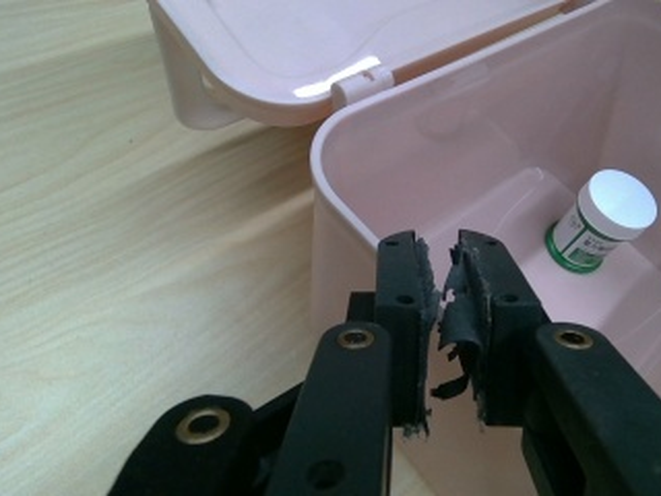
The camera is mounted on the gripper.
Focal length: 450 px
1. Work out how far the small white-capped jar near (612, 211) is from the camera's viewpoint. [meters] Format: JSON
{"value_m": 0.237}
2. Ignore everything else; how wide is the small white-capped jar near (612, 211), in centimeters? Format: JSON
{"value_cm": 3.2}
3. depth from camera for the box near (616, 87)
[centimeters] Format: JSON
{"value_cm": 25.5}
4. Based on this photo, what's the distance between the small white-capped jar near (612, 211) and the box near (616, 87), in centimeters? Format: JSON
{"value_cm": 7.6}
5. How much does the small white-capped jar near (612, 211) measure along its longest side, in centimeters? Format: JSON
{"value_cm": 6.6}
